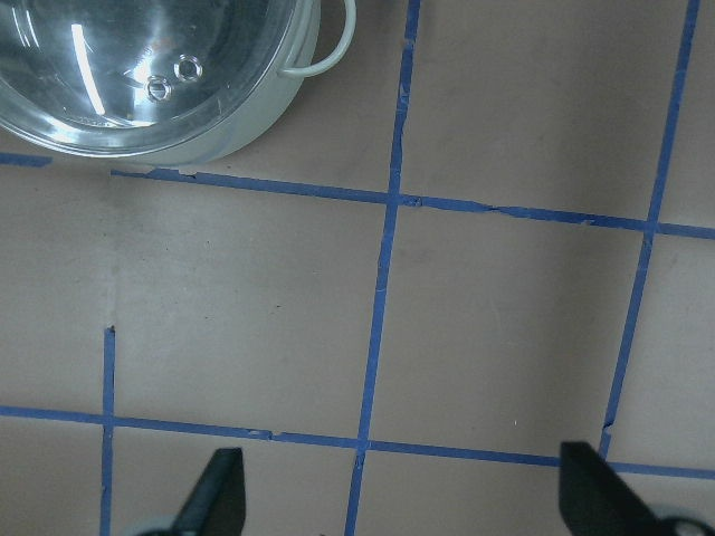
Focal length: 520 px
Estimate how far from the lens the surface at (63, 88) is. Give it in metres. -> 0.338 metres.
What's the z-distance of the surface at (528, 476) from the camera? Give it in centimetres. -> 51.3 centimetres.
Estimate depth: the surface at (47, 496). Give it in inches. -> 20.1 inches.
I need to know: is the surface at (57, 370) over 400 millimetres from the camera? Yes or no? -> Yes.
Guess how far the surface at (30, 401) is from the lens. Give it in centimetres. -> 49.2 centimetres.
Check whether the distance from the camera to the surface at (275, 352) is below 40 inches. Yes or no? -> Yes.
